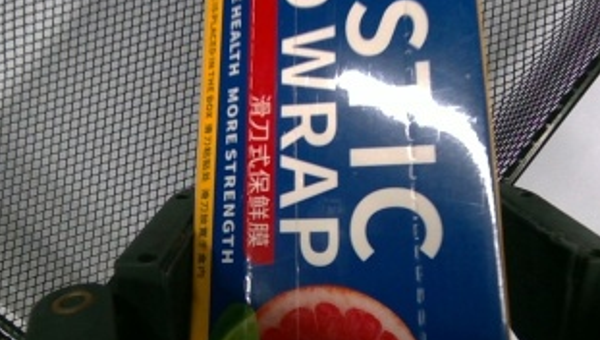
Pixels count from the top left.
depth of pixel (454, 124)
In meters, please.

about 0.07 m

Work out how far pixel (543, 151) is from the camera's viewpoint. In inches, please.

about 7 in

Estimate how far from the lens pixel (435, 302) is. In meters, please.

about 0.06 m

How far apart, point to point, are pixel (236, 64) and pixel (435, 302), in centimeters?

about 5 cm

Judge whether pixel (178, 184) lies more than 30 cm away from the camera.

nope

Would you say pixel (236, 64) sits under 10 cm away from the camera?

yep

